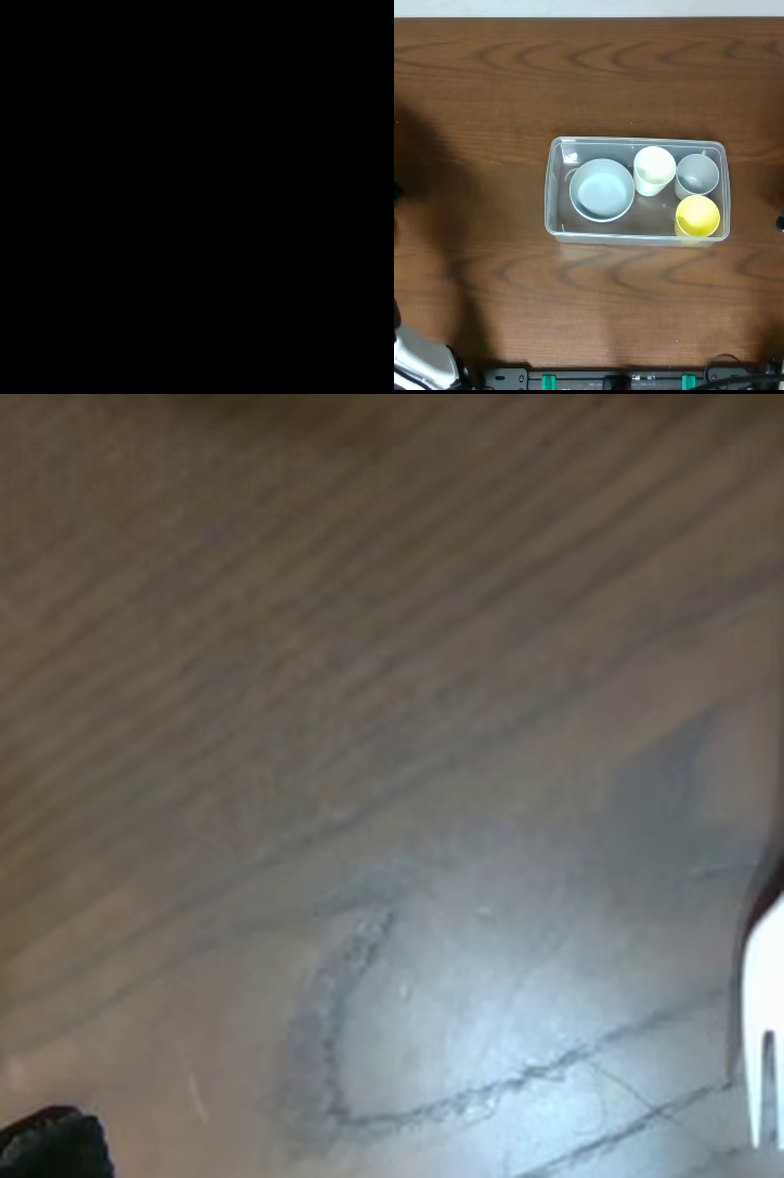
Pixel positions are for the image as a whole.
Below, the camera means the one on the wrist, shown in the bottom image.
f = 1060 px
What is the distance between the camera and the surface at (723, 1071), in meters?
Approximately 0.219 m
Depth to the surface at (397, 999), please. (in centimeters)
Approximately 22.7 cm
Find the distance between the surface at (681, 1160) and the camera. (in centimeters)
Approximately 22.6 cm
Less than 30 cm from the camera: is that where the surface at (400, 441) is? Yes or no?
Yes
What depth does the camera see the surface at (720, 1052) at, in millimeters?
Approximately 218 mm
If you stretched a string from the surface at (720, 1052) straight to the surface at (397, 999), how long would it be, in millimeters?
Approximately 70 mm
